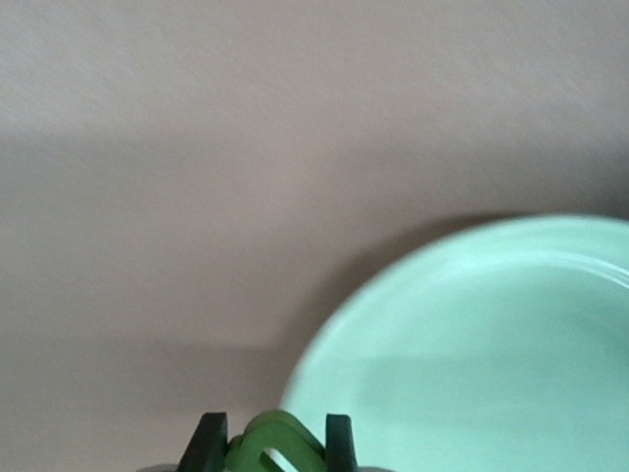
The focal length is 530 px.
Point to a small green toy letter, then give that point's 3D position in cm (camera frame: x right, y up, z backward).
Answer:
[254,446], at (-1.7, -6.0, -14.7)

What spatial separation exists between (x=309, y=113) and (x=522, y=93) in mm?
78

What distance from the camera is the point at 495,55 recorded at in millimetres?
192

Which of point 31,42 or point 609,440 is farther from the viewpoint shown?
point 609,440

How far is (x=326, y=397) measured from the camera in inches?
8.11

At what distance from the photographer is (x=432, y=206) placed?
0.20 meters

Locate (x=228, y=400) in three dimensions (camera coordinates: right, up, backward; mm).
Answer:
(-37, -70, -221)

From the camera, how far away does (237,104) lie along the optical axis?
0.643ft

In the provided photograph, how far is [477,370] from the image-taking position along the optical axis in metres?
0.21

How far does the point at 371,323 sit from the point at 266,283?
0.04 metres

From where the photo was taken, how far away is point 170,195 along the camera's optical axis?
0.20 m

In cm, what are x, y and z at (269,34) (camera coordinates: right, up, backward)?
(-1.6, 7.1, -19.1)

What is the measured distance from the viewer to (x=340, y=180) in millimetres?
202

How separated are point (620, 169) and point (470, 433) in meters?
0.12

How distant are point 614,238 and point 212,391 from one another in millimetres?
165

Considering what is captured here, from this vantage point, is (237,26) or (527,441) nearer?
(237,26)

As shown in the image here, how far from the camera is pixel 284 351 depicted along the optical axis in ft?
0.71

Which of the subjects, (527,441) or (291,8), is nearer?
(291,8)
